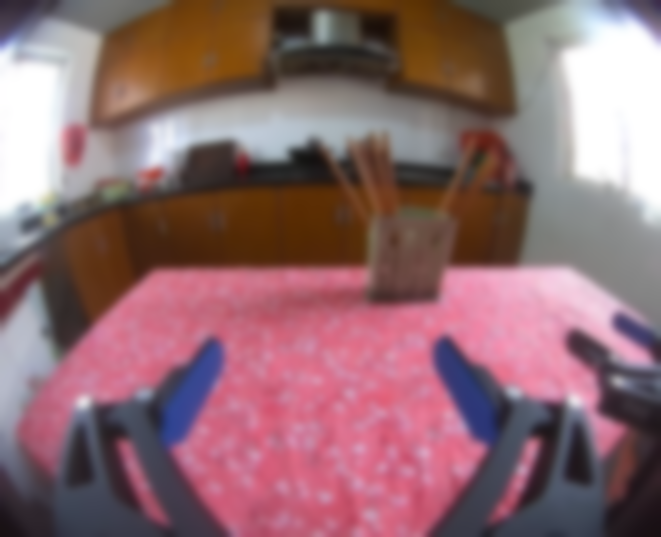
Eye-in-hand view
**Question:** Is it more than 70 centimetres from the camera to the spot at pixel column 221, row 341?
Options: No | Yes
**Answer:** No

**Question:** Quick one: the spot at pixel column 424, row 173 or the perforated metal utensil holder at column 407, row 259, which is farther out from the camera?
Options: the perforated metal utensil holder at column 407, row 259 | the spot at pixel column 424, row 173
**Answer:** the spot at pixel column 424, row 173

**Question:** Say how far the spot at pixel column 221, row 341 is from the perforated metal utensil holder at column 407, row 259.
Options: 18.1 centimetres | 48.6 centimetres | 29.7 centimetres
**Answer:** 29.7 centimetres

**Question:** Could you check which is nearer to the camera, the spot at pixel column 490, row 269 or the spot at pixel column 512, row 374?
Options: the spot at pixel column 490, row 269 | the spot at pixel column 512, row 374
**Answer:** the spot at pixel column 512, row 374

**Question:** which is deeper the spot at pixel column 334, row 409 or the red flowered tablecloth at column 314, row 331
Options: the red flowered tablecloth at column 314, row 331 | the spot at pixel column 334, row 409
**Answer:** the red flowered tablecloth at column 314, row 331

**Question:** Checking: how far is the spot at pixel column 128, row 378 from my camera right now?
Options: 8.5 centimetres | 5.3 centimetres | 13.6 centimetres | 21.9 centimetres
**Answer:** 21.9 centimetres

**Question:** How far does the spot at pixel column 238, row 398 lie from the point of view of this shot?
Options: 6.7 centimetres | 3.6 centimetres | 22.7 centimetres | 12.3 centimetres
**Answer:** 22.7 centimetres

